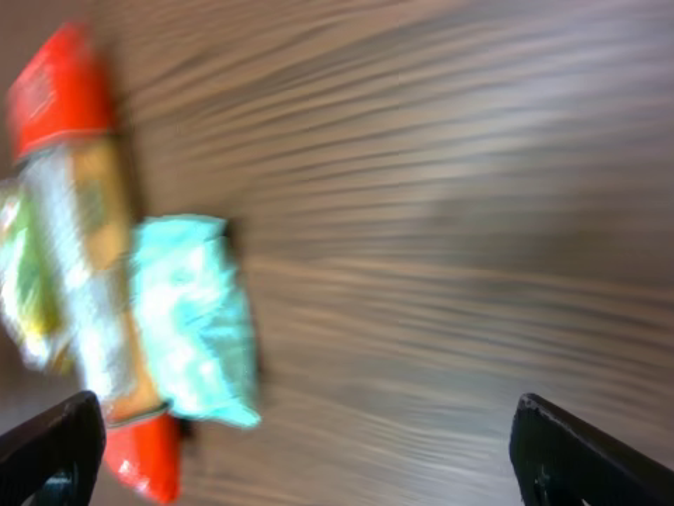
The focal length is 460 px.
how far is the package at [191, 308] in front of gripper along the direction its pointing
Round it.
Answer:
16 cm more.
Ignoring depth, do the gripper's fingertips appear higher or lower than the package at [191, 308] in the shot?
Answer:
In the shot, the gripper's fingertips appear lower than the package at [191, 308].
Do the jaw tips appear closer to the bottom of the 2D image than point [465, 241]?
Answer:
Yes.
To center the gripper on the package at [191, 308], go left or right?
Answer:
left
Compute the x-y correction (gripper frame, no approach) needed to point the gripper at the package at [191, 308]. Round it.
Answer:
It's 7 cm to the left and 7 cm down in the gripper's frame.
